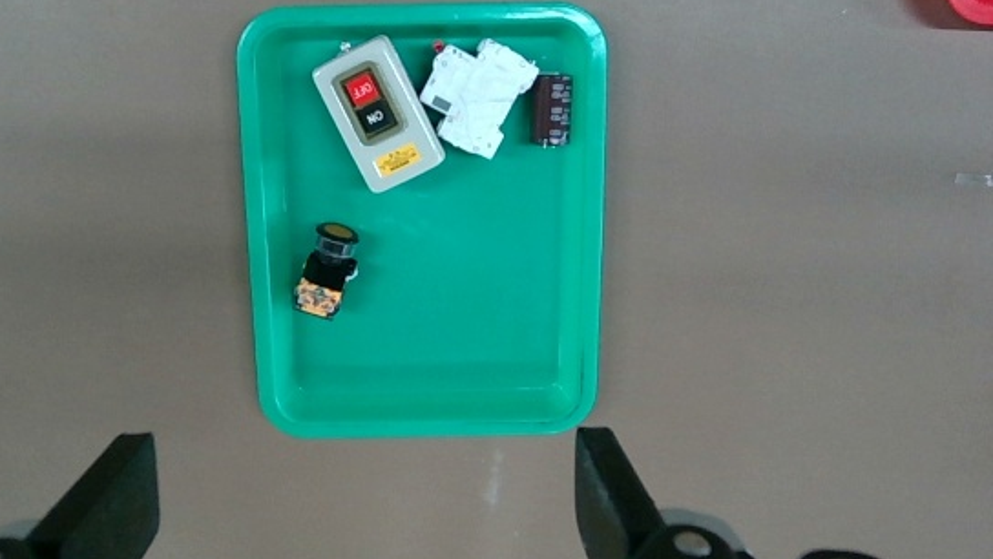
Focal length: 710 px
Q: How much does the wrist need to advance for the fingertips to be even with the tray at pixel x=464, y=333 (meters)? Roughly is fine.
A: Looks like 0.40 m.
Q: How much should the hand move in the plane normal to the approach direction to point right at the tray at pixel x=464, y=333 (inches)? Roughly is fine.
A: It's 2 in right and 4 in down.
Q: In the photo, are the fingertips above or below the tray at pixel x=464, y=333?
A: In the photo, the fingertips are below the tray at pixel x=464, y=333.
